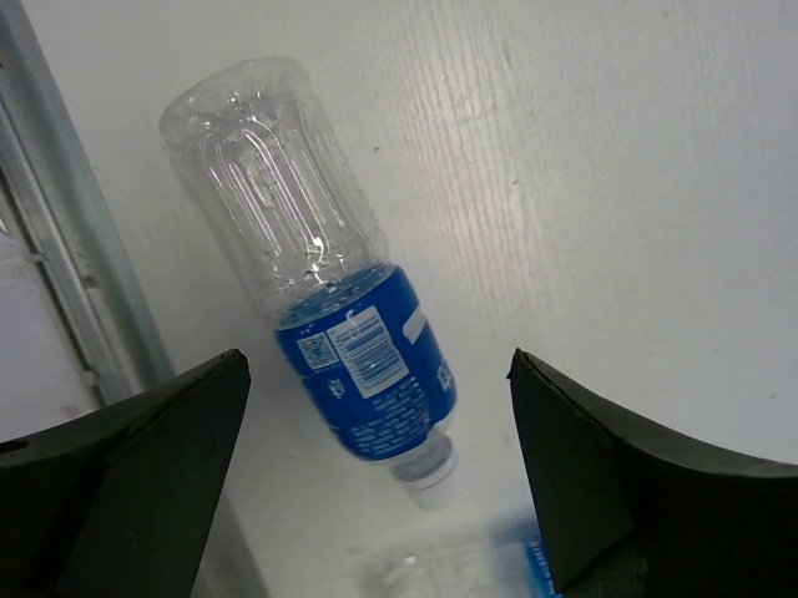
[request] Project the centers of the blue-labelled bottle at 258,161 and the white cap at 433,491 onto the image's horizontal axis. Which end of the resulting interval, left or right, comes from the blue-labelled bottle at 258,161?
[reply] Left
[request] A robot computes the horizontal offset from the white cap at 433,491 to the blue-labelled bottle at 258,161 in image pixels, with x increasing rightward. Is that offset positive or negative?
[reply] Negative
